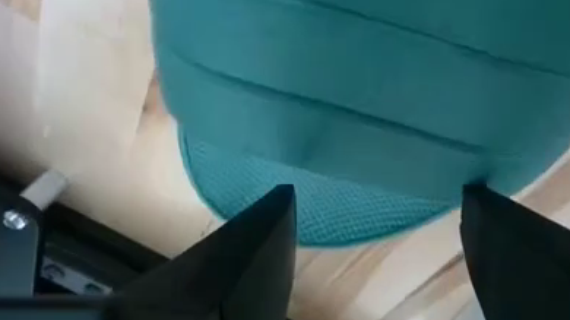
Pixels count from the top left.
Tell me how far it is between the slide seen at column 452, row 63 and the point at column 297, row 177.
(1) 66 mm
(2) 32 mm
1
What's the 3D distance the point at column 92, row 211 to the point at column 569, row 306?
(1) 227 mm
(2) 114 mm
1
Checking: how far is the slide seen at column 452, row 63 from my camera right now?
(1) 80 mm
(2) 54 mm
1
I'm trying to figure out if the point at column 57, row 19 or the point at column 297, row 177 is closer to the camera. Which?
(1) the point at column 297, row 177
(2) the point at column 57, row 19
1
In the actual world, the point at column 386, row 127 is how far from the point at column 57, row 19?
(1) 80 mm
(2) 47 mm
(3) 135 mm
3
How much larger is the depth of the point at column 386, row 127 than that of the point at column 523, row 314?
26 mm.
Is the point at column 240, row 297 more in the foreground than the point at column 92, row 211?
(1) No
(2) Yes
2
